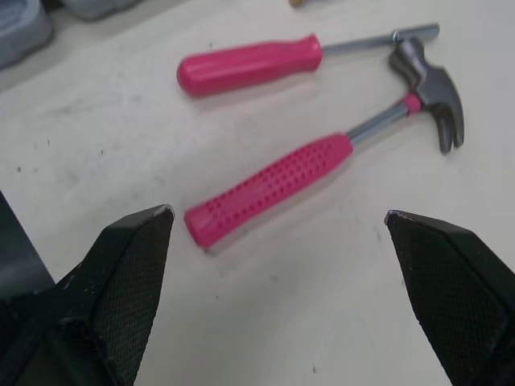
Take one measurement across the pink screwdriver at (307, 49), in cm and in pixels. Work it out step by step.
Real span ≈ 2.0 cm
Edge pixels: (305, 38), (311, 71)
Span in the image = √((311 − 305)² + (71 − 38)²) = 34 px
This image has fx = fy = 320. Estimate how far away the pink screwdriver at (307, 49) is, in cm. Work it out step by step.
Depth = focal length × real span ÷ span in the image = 320 × 2.0 ÷ 34 = 18.8 cm
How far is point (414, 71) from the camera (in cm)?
20.0
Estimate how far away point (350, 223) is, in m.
0.18
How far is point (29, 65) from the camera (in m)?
0.19
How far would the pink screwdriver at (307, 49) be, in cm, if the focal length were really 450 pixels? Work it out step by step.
Depth = focal length × real span ÷ span in the image = 450 × 2.0 ÷ 34 = 26.5 cm
